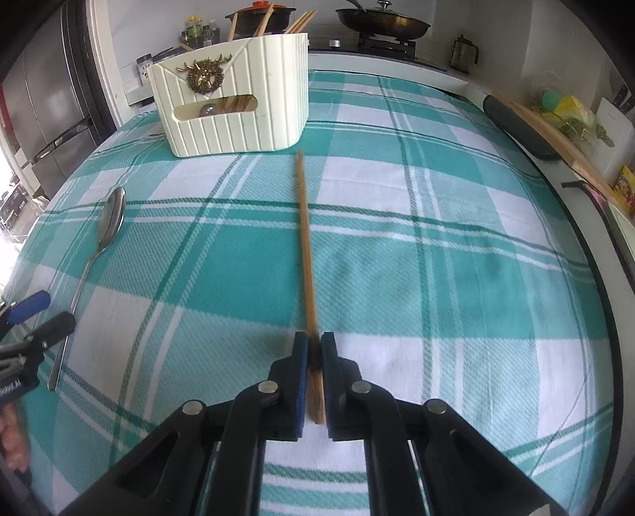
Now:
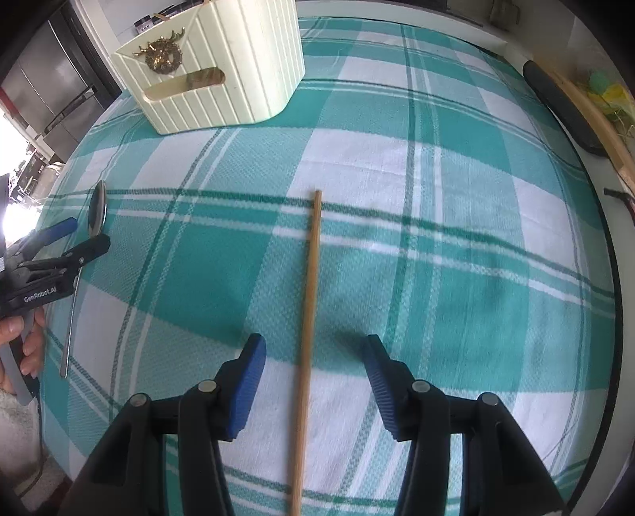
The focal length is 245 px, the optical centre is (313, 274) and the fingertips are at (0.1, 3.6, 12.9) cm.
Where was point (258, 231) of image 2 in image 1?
[295, 228]
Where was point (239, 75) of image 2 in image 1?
[270, 105]
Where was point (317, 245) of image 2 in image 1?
[351, 237]
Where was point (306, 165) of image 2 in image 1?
[328, 182]
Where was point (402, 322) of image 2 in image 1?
[432, 289]
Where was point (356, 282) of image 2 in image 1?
[388, 262]
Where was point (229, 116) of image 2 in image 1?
[252, 143]
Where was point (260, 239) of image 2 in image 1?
[298, 234]
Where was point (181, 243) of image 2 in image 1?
[217, 241]
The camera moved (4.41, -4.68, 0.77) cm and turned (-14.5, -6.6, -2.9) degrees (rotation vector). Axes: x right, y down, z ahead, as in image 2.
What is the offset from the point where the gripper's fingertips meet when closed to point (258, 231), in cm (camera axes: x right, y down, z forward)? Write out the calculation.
Match in image 1: (295, 228)
Lens distortion: small
Without the rotation = (295, 228) rotated by (14.5, 6.6, 2.9) degrees = (327, 159)
Shift in y = 159 - 231 = -72 px
Pixels from centre = 159 - 274 = -115 px
Depth = (focal length × move down - pixels from centre × move ahead) / shift = (245 × (-4.68) - (-115) × 0.77) / (-72) = (-1146.6 - (-88.55)) / (-72) = -1058.05 / (-72) = 14.7 cm
Right of the camera = (x - centre x) × depth / focal length = (258 - 313) × 14.7 / 245 = -3.3 cm
Down from the camera = (y - centre y) × depth / focal length = (231 - 274) × 14.7 / 245 = -2.6 cm
Offset = (right, down, depth) - fingertips = (-3.3, -2.6, 14.7) - (0.1, 3.6, 12.9) = (-3.4, -6.2, 1.8) cm
Between the fingers? no
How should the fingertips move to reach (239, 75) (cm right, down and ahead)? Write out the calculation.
Match in image 1: (270, 105)
Lens distortion: too large to triangulate
Depth by eye ≈ 13.3 cm
Right of the camera ≈ -5.6 cm
Down from the camera ≈ -15.1 cm
Offset = (right, down, depth) - fingertips = (-5.6, -15.1, 13.3) - (0.1, 3.6, 12.9) = (-5.7, -18.7, 0.4) cm
Between the fingers? no
